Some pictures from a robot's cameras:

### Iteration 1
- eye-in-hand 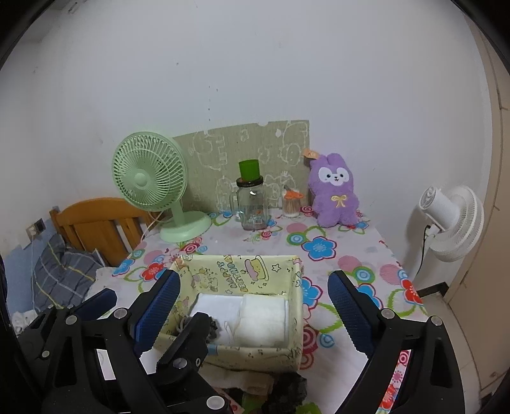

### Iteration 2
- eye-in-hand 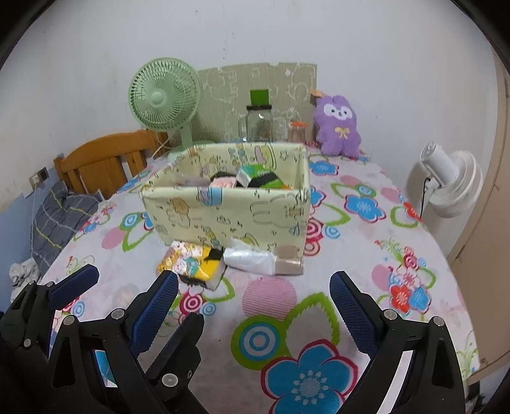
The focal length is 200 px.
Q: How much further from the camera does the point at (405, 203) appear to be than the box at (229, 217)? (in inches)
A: 4.3 inches
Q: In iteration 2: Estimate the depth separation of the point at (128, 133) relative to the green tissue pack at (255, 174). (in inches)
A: 14.4 inches
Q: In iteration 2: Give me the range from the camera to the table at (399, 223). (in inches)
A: 10.4 inches
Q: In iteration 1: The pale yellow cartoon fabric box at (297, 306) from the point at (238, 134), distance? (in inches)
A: 20.1 inches
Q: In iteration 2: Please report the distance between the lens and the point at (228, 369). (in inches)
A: 5.3 inches
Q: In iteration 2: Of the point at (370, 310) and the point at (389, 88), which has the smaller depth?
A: the point at (370, 310)
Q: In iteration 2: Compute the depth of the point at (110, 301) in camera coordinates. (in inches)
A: 7.3 inches
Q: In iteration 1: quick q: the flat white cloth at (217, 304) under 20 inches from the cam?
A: yes
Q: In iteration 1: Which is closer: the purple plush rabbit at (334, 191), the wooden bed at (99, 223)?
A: the purple plush rabbit
